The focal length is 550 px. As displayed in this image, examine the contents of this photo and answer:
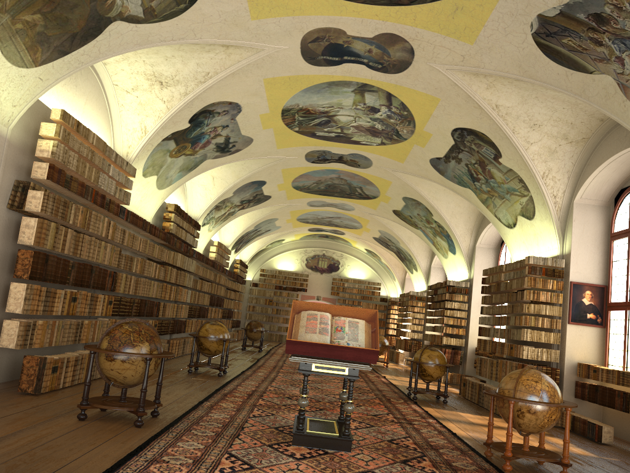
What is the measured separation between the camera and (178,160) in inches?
610

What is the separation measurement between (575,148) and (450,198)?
748 centimetres

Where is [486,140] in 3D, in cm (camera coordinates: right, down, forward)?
(427, -265, 1354)

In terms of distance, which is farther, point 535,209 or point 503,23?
point 535,209

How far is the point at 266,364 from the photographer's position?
62.2 feet

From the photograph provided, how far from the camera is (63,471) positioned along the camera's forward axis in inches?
207

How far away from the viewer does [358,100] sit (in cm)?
1422

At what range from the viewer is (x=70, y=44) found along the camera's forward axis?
347 inches

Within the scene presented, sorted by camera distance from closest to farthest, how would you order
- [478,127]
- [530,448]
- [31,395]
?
[530,448] < [31,395] < [478,127]

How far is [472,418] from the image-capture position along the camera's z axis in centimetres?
1203

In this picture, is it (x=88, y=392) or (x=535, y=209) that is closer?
(x=88, y=392)

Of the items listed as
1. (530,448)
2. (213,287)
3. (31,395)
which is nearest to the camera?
(530,448)

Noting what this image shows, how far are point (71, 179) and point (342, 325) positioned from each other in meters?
5.88

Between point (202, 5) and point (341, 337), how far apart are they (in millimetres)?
6328

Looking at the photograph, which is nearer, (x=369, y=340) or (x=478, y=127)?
(x=369, y=340)

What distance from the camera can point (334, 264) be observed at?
1524 inches

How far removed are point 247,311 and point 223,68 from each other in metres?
27.6

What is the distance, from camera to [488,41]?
10018 millimetres

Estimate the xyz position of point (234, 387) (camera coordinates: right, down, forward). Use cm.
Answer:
(-181, 315, 1233)

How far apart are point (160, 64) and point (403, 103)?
592 centimetres

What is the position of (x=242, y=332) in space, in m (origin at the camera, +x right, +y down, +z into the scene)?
(-4.53, 5.31, 34.20)

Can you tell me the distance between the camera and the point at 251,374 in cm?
1520

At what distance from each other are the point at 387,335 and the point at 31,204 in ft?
103
